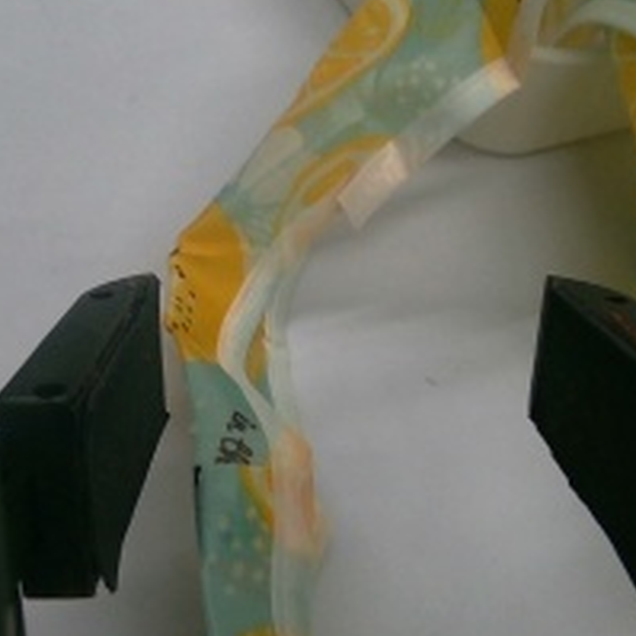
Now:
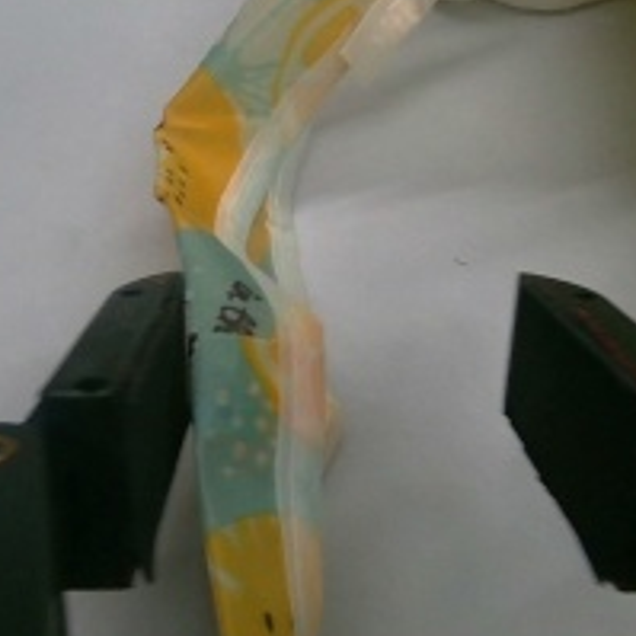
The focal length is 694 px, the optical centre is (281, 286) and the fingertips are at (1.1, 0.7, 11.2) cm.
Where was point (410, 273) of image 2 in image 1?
[389, 391]
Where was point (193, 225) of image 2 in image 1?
[198, 356]
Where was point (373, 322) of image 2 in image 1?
[356, 436]
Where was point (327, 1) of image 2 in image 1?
[329, 156]
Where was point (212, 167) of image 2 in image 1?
[217, 291]
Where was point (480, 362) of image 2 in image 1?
[451, 477]
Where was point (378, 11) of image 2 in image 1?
[373, 167]
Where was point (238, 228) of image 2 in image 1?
[238, 346]
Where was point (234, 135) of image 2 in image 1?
[239, 262]
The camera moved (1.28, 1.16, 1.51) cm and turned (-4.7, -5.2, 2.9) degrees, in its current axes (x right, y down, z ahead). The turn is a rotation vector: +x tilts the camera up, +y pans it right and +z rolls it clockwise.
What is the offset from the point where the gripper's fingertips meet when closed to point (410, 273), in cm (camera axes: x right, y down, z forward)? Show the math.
In image 1: (389, 391)
Lens distortion: small
With the camera's turn undone = (389, 391) rotated by (4.7, 5.2, -2.9) degrees = (457, 328)
Disparity in y = 328 - 273 = 55 px
Pixels from centre = 328 - 286 = 42 px
Depth = (focal length * move down - pixels from centre * move ahead) / disparity = (694 * 1.16 - 42 * 1.51) / 55 = (805.04 - 63.42) / 55 = 741.62 / 55 = 13.5 cm
Right of the camera = (x - centre x) * depth / focal length = (410 - 281) * 13.5 / 694 = 2.5 cm
Down from the camera = (y - centre y) * depth / focal length = (273 - 286) * 13.5 / 694 = -0.3 cm
From the fingertips = (right, down, depth) - fingertips = (2.5, -0.3, 13.5) - (1.1, 0.7, 11.2) = (1.4, -1.0, 2.3) cm
Between the fingers? no
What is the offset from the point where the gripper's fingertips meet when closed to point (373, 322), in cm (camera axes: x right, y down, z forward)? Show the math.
In image 1: (356, 436)
Lens distortion: small
With the camera's turn undone = (356, 436) rotated by (4.7, 5.2, -2.9) degrees = (425, 373)
Disparity in x = 425 - 373 = 52 px
Pixels from centre = 425 - 281 = 144 px
Depth = (focal length * move right - pixels from centre * move ahead) / disparity = (694 * 1.28 - 144 * 1.51) / 52 = (888.32 - 217.44) / 52 = 670.88 / 52 = 12.9 cm
Right of the camera = (x - centre x) * depth / focal length = (373 - 281) * 12.9 / 694 = 1.7 cm
Down from the camera = (y - centre y) * depth / focal length = (322 - 286) * 12.9 / 694 = 0.7 cm
From the fingertips = (right, down, depth) - fingertips = (1.7, 0.7, 12.9) - (1.1, 0.7, 11.2) = (0.6, 0.0, 1.7) cm
Between the fingers? no
